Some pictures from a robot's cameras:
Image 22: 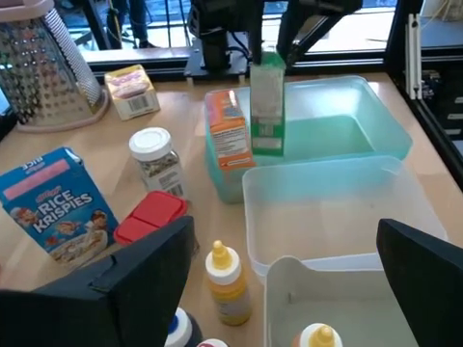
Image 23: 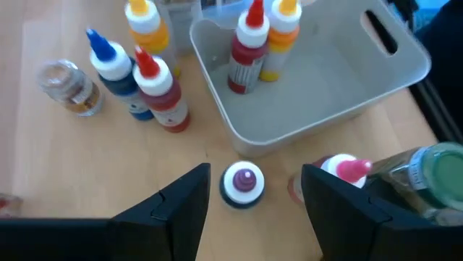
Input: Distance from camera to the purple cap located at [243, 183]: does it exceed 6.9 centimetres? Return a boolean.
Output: True
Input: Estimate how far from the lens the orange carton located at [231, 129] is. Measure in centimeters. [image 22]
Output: Roughly 33.8 centimetres
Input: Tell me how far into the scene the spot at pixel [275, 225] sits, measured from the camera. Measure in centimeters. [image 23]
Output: Roughly 23.8 centimetres
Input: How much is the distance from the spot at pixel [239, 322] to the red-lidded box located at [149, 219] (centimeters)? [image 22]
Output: Roughly 13.1 centimetres
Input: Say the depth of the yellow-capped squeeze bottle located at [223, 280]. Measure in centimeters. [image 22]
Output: Roughly 24.5 centimetres
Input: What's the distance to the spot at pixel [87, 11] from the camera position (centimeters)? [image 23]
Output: Roughly 32.1 centimetres
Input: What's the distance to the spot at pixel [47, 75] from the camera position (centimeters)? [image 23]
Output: Roughly 22.2 centimetres
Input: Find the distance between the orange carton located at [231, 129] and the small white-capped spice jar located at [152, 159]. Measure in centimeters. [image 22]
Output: Roughly 9.2 centimetres
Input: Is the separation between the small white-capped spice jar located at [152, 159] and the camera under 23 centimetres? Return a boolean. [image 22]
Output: False
